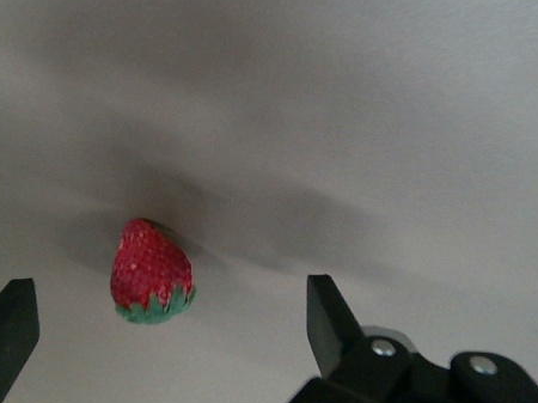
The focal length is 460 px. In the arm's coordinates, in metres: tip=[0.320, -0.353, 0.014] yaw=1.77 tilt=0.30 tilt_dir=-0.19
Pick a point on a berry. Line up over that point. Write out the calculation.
Berry: at (151, 273)
Spot straight below the gripper: (173, 311)
Gap right in the image ≈ -0.008 m
Gap up in the image ≈ 0.014 m
Image right, in the arm's axes = (cos(yaw), sin(yaw)) = (cos(1.77), sin(1.77)) = (-0.198, 0.980)
Image up, in the arm's axes = (-sin(yaw), cos(yaw)) = (-0.980, -0.198)
Move = gap right × image right + gap up × image up = -0.008 × (-0.198, 0.980) + 0.014 × (-0.980, -0.198) = (-0.012, -0.011) m
Target = tip + move = (0.320, -0.353) + (-0.012, -0.011) = (0.308, -0.364) m
Distance to move = √((-0.012)² + (-0.011)²) = 0.016 m
Lined up already (within 0.02 m)? 0.016 < 0.02, so yes
